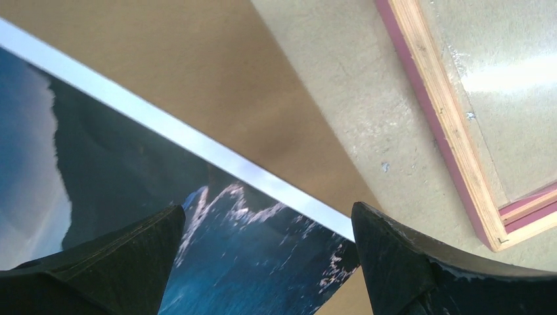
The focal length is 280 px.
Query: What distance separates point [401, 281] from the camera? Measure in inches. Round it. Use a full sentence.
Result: The camera sees point [401, 281] at a depth of 4 in.
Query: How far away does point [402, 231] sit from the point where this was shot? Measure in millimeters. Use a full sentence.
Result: From the lens, point [402, 231] is about 100 mm away.
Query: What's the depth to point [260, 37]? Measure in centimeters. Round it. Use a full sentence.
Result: The range from the camera to point [260, 37] is 18 cm.
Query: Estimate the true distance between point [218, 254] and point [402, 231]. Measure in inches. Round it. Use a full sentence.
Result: As the crow flies, point [218, 254] to point [402, 231] is 7 in.
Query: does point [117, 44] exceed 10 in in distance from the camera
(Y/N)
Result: N
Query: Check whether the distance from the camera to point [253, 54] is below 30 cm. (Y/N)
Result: Y
